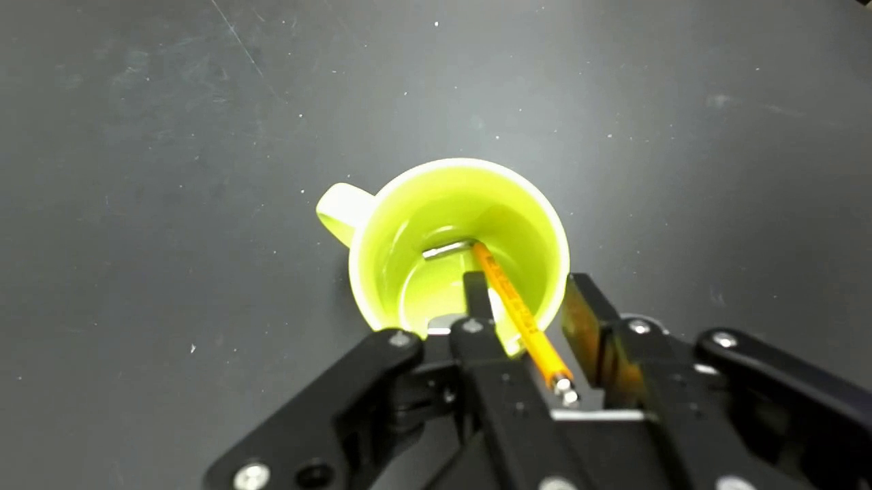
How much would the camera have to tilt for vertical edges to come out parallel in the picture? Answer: approx. 71°
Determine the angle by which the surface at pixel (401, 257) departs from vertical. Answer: approx. 0°
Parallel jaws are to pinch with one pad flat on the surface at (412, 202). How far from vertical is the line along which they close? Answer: approx. 87°
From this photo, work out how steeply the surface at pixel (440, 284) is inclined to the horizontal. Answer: approx. 2°
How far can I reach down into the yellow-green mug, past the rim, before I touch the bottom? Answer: approx. 96 mm
